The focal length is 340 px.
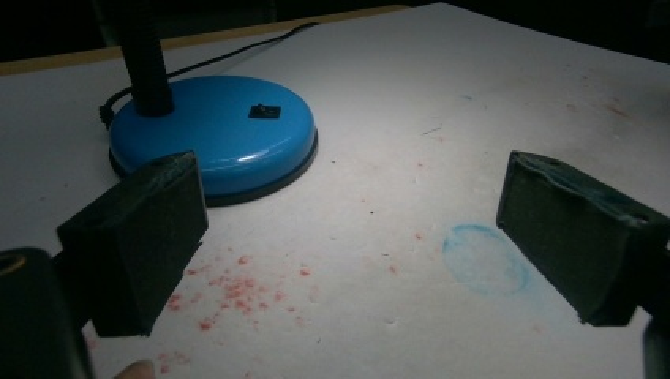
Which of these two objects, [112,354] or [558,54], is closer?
[112,354]

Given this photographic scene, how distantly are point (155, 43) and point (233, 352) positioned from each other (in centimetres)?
18.5

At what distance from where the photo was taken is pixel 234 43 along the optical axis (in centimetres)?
41.8

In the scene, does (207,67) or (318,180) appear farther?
(207,67)

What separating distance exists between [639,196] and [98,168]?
36.9 centimetres

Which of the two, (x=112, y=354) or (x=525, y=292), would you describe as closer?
(x=112, y=354)

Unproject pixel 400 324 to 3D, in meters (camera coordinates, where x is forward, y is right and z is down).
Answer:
(0.153, 0.030, 0.061)

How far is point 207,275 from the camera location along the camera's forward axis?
6.54 inches

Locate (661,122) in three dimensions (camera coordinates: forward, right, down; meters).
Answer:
(0.326, 0.315, -0.064)

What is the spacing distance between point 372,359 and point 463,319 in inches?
1.88

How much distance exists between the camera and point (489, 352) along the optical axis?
14.5 centimetres

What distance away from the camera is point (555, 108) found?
1.106 feet

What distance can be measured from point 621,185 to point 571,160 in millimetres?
36

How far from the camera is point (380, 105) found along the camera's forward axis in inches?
12.50

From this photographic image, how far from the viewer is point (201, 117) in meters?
0.234

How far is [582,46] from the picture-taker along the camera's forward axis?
1.677 feet

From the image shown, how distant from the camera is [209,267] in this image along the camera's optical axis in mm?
170

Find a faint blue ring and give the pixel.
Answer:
(484,258)
